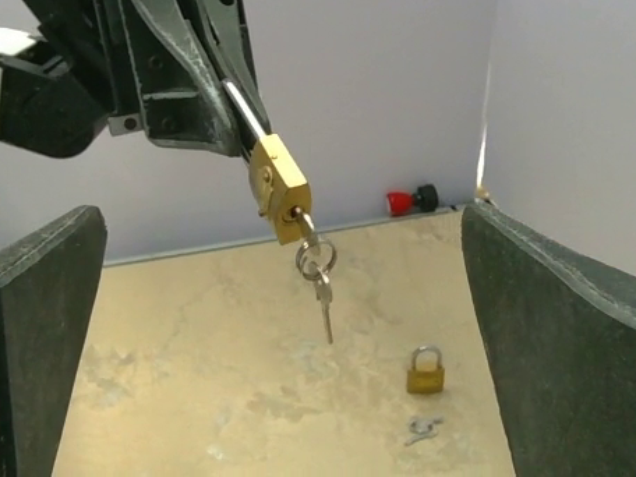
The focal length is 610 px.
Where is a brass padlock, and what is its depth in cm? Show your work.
Position in the image: (427, 378)
Edge pixels: (425, 346), (425, 394)
Size in pixels = 394 - 346 = 48 px
Physical size ≈ 4.9 cm
Depth = focal length × physical size / size in pixels = 610 × 4.9 / 48 = 62.3 cm
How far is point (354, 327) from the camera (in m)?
0.706
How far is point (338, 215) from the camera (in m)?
0.956
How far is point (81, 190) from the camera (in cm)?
85.0
